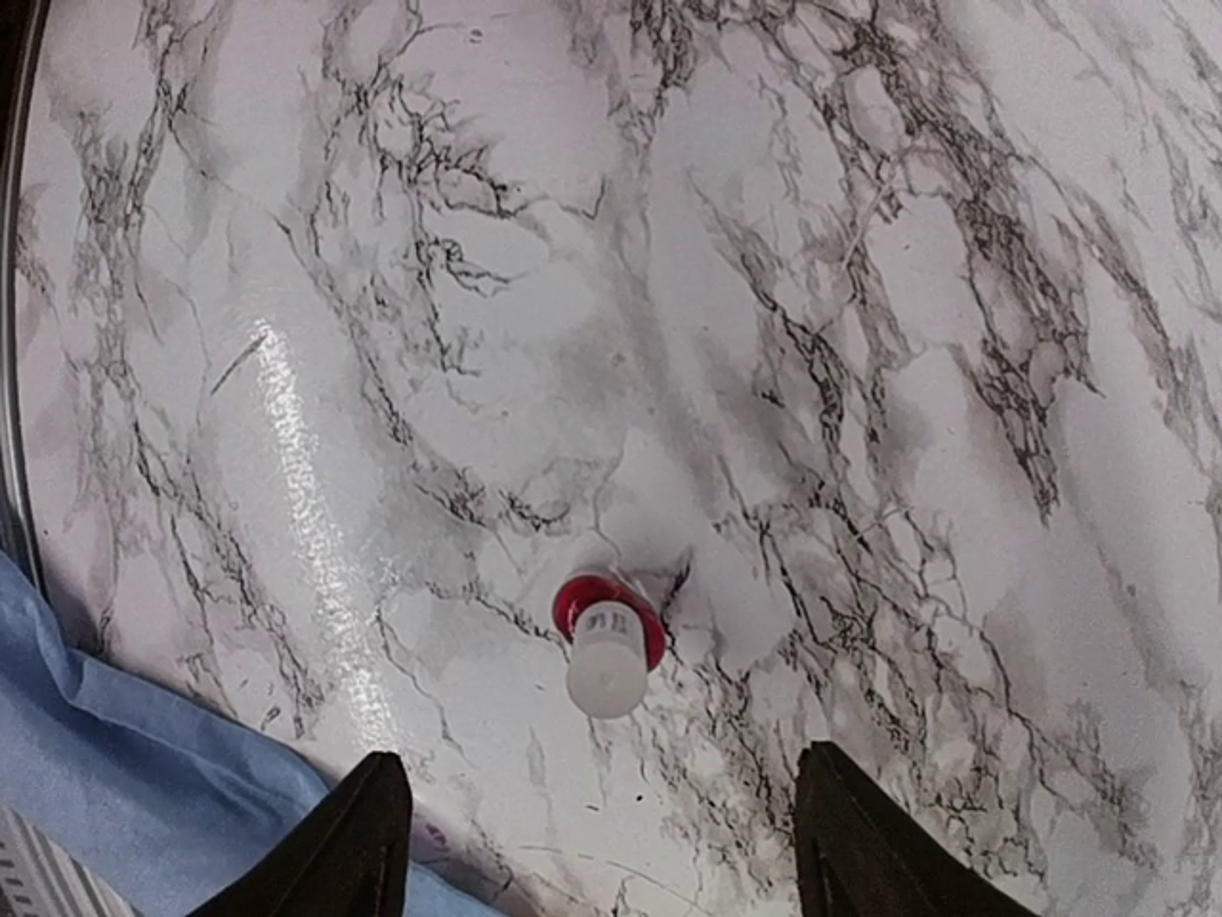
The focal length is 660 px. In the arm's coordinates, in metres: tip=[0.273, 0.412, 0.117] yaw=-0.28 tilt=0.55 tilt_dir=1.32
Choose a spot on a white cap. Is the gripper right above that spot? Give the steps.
White cap: pixel (608, 669)
Going straight down, the gripper lands at: (604, 655)
Error right in the image ~ 0.002 m
Error up in the image ~ 0.015 m, after correcting for the viewing angle (in raw pixels, the point is below the landing spot)
Image right, in the arm's axes = (cos(yaw), sin(yaw)) = (cos(-0.28), sin(-0.28)) = (0.961, -0.276)
Image up, in the arm's axes = (-sin(yaw), cos(yaw)) = (0.276, 0.961)
Move = error right * image right + error up * image up = 0.002 * (0.961, -0.276) + 0.015 * (0.276, 0.961) = (0.006, 0.014) m
New position = tip + move = (0.273, 0.412) + (0.006, 0.014) = (0.279, 0.426) m
Distance to move = sqrt(0.006**2 + 0.014**2) = 0.015 m
Lined up (within 0.02 m)? 0.015 < 0.02, so yes
